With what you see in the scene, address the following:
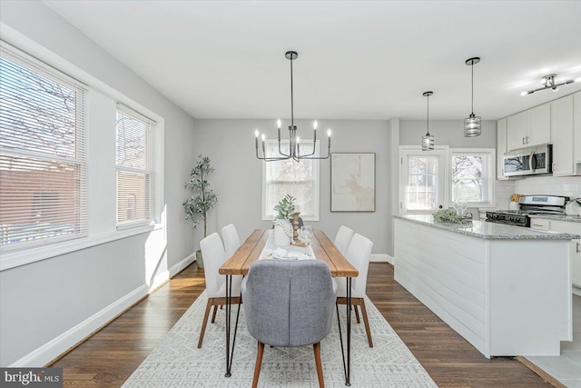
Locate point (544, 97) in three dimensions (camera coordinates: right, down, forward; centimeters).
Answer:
(348, -132, 377)

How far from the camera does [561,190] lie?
13.3 ft

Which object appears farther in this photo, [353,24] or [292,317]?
[353,24]

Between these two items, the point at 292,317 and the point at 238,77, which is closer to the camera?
the point at 292,317

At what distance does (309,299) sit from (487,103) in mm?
4143

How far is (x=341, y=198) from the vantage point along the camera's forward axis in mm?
4832

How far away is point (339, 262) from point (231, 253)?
127 centimetres

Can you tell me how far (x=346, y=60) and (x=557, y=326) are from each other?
281 centimetres

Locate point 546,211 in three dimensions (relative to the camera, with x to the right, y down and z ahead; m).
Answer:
(3.82, 0.26, 4.09)

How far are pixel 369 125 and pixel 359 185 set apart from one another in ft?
3.57

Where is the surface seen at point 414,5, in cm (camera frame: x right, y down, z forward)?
(87, -132, 193)

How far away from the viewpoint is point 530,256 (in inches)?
80.5

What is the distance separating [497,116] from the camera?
15.4 ft

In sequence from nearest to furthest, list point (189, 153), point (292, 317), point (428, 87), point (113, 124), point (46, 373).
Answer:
point (292, 317) → point (46, 373) → point (113, 124) → point (428, 87) → point (189, 153)

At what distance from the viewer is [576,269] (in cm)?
333

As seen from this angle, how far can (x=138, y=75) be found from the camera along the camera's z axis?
3125 millimetres

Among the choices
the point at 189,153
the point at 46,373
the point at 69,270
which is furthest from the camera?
the point at 189,153

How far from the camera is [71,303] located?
2182 mm

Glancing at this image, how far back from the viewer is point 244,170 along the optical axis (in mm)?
4832

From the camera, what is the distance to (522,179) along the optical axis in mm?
4730

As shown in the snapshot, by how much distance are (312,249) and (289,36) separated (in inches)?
71.4

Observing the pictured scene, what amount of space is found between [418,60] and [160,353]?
3476 mm

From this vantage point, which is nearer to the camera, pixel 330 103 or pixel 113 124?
pixel 113 124
